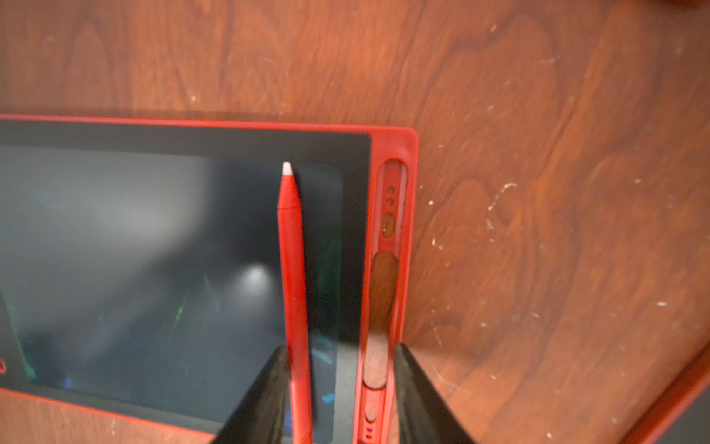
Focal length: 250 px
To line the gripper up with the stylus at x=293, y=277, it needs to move 2 centimeters to the left.
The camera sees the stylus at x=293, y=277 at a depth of 9 centimeters.
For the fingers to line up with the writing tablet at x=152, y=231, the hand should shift 8 centimeters to the left.
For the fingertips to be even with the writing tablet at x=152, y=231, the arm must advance 2 centimeters.
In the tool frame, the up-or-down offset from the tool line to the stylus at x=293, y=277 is 3 centimeters up.
